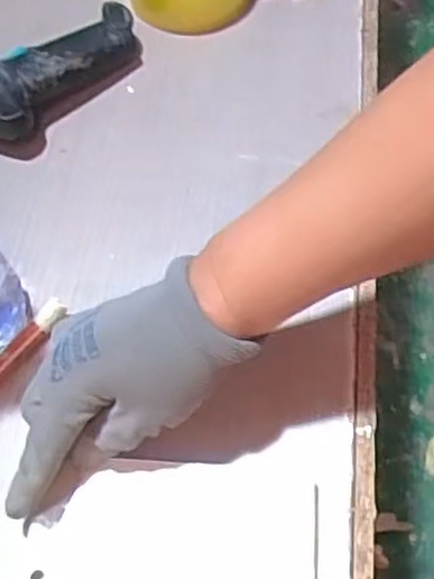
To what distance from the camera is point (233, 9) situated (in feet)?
1.974

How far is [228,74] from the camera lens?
0.560 metres

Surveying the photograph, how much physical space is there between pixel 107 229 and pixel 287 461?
197 mm

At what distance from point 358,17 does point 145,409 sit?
1.254ft

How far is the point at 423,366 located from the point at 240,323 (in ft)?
3.345

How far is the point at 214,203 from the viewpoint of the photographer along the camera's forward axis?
0.520 metres

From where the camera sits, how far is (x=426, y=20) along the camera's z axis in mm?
1767

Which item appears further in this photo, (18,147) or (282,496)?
(18,147)

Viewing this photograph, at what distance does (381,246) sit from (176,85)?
0.935 feet

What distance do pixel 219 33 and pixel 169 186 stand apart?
0.147 m

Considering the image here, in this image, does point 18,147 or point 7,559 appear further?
point 18,147

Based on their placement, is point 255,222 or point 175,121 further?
point 175,121

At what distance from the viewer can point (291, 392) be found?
1.459ft

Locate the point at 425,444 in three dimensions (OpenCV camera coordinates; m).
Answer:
(0.335, 0.249, 1.243)

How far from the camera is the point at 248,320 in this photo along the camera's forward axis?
1.169 ft

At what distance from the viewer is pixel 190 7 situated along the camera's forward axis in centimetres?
58.4

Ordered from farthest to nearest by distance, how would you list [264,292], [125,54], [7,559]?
1. [125,54]
2. [7,559]
3. [264,292]

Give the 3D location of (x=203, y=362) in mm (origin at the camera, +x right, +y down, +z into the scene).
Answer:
(-6, 34, 361)

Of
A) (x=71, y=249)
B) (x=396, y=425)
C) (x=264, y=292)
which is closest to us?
(x=264, y=292)

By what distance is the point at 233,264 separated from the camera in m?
0.352

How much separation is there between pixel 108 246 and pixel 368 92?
22.5 centimetres

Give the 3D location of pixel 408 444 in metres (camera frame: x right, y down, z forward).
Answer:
(0.309, 0.249, 1.244)

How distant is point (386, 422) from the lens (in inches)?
49.56
